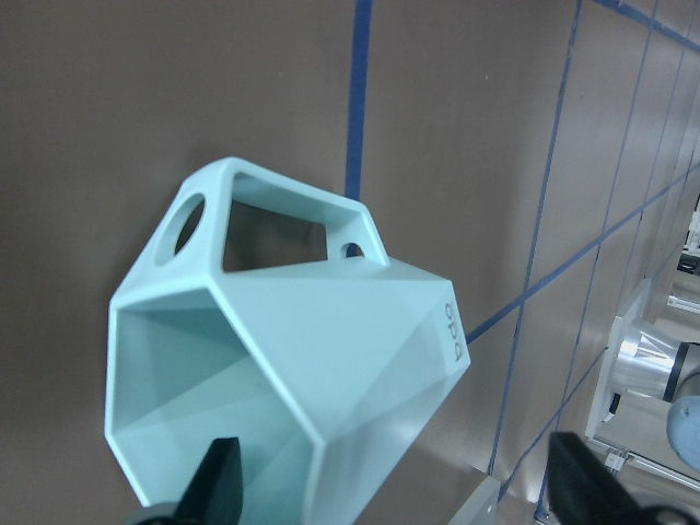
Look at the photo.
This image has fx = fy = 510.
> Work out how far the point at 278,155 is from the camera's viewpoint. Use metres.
0.176 m
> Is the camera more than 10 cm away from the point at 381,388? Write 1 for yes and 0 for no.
1
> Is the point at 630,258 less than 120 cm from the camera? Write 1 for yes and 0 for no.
1
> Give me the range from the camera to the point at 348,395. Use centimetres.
11.9 cm
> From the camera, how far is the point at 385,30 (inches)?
8.0 in
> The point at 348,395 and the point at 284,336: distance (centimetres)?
2.1 cm
